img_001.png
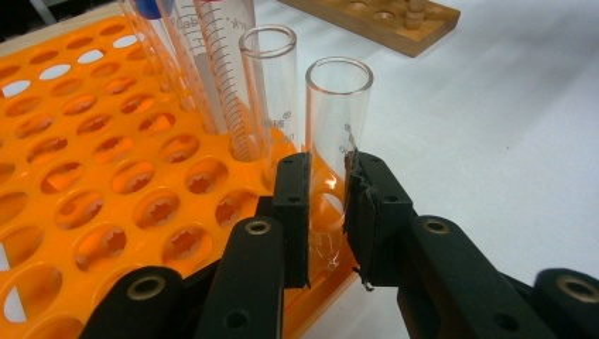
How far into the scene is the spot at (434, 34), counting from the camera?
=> 25.4 centimetres.
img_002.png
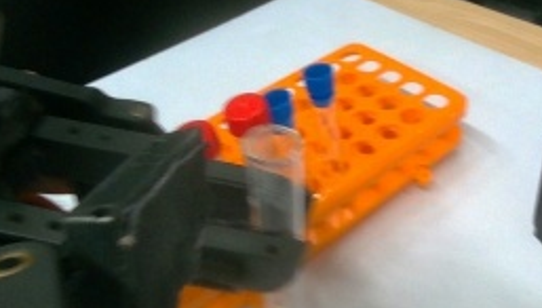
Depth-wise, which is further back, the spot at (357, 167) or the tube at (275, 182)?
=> The spot at (357, 167).
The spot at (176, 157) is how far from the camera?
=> 8.6 centimetres.
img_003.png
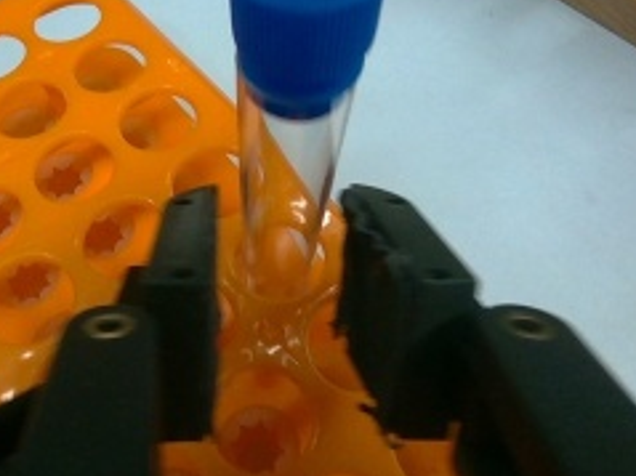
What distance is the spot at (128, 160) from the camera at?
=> 12.4 centimetres.
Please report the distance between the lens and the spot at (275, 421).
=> 10.4 centimetres.
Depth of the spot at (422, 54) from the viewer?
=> 21.7 centimetres.
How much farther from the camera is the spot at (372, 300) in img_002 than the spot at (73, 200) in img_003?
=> 14.4 centimetres.
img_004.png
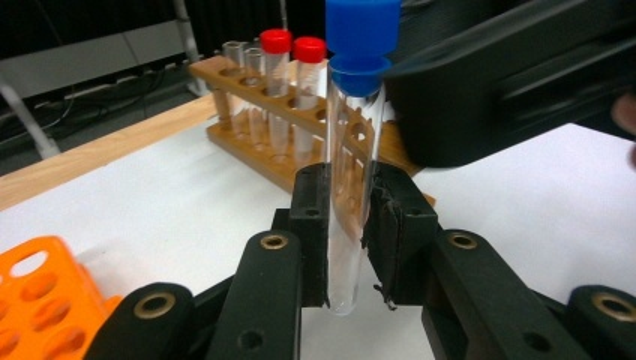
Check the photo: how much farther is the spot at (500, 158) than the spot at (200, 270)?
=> 9.4 centimetres.
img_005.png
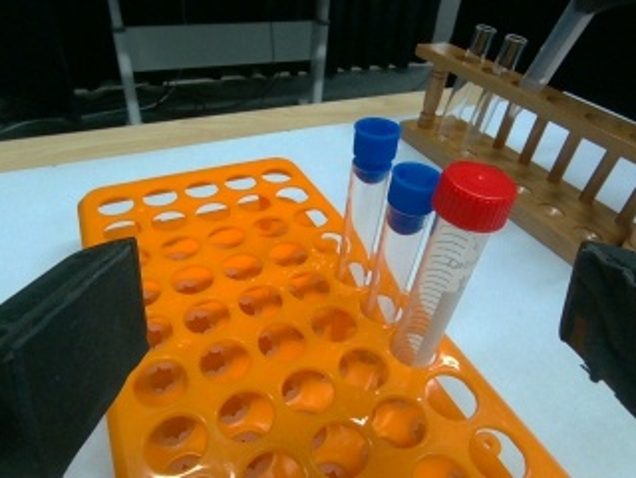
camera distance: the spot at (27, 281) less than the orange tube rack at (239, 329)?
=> No.
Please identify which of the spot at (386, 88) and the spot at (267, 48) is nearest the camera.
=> The spot at (267, 48).
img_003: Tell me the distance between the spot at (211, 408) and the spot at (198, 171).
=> 6.5 centimetres.
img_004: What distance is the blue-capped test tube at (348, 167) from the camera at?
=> 7.6 centimetres.
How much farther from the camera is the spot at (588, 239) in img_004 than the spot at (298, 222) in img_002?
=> 11.3 centimetres.
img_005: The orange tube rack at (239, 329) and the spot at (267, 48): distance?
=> 175.2 centimetres.
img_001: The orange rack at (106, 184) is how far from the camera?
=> 12.5 centimetres.
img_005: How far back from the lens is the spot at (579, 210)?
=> 32.0 centimetres.
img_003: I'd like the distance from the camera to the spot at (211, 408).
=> 7.7 centimetres.
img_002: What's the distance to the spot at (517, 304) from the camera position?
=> 24.0 centimetres.
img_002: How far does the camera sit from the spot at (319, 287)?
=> 27.7 centimetres.
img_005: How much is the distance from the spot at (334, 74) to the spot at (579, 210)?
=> 229.7 centimetres.
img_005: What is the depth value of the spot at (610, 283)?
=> 7.4 centimetres.
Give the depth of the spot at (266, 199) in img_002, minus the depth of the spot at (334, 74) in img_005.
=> -229.6 centimetres.
